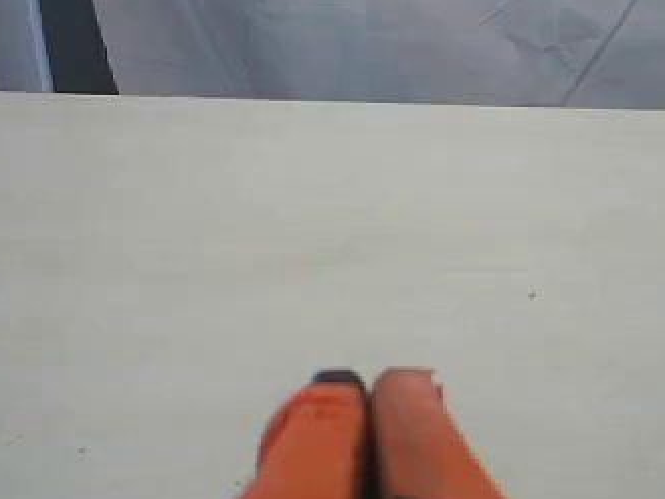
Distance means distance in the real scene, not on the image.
the spot at (571, 239) / the spot at (201, 283) distance: 0.20 metres
camera depth of the spot at (195, 455): 0.40 metres
the spot at (571, 239) depth value: 0.54 metres
lens-to-spot at (148, 441) distance: 0.41 metres
the spot at (288, 89) distance from lens: 0.87 metres
depth to the spot at (585, 481): 0.39 metres
